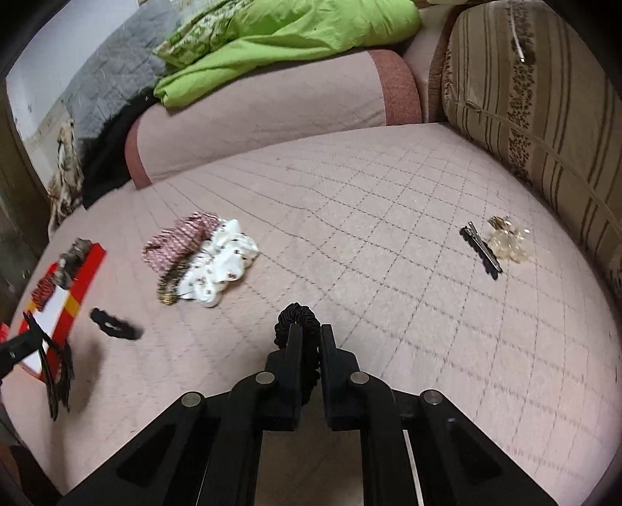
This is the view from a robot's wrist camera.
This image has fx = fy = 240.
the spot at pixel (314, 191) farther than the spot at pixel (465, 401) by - 7.2 inches
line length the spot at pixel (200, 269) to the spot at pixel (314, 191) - 6.7 inches
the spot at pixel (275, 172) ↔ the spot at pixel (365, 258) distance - 9.0 inches
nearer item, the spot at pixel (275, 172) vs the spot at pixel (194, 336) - the spot at pixel (194, 336)
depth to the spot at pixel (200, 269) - 8.0 inches
